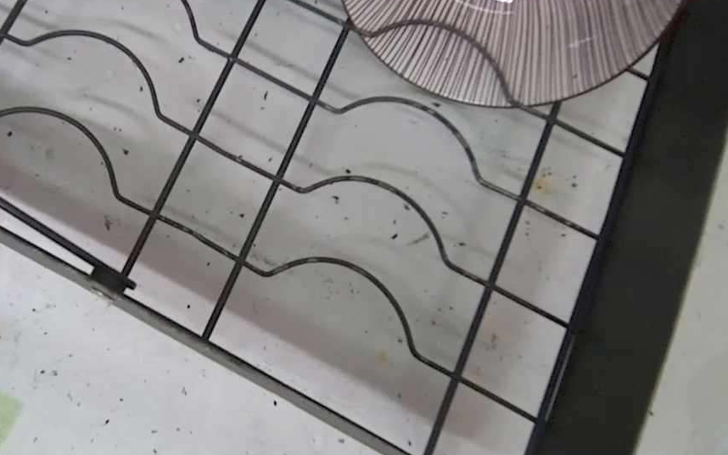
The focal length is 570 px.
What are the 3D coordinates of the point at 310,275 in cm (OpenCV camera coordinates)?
(-2.3, 1.9, 23.2)

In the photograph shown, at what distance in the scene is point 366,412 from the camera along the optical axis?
0.23m

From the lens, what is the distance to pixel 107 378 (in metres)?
0.21

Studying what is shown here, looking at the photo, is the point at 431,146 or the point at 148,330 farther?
the point at 431,146

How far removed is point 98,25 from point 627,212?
0.22 metres

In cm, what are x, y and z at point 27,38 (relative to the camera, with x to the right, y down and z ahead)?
(-14.3, -7.5, 22.1)

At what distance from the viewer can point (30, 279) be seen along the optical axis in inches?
8.31

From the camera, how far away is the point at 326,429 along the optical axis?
0.742 feet

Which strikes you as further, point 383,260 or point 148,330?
point 383,260

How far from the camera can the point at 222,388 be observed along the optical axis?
8.66 inches

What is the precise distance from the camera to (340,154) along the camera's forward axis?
0.24m

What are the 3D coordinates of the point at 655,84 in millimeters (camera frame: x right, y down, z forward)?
(114, -53, 269)

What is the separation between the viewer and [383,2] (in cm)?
25.0

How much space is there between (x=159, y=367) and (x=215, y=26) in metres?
0.14

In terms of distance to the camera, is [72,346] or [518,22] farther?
[518,22]

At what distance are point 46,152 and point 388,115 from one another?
14.5cm

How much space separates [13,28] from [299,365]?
0.594 feet

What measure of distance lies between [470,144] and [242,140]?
0.308 feet

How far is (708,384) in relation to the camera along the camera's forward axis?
27.1cm

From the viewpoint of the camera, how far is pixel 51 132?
8.68 inches

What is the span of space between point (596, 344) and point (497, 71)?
0.11 meters
